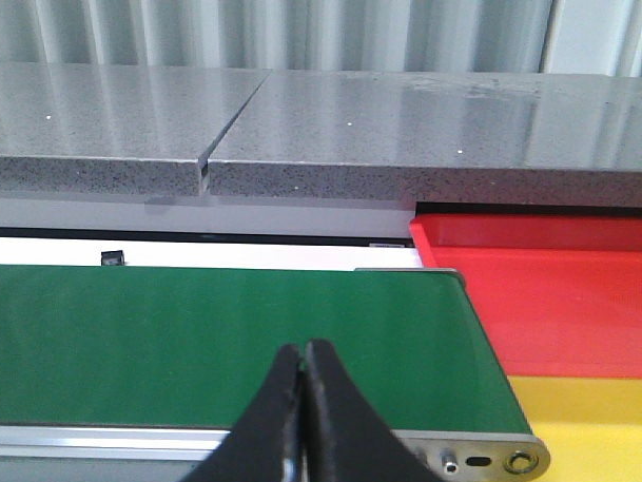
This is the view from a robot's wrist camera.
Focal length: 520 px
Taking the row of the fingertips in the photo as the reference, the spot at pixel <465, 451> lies below it.
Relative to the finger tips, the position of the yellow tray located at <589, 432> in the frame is lower.
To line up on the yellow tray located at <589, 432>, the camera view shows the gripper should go down.
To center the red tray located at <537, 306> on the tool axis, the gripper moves 7.9 inches to the right and 5.7 inches down.
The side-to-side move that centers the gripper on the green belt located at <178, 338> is 3.0 inches to the left.
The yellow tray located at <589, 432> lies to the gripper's right.
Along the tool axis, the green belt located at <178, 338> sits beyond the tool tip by 6.6 inches.
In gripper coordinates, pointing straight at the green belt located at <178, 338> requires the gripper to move down.
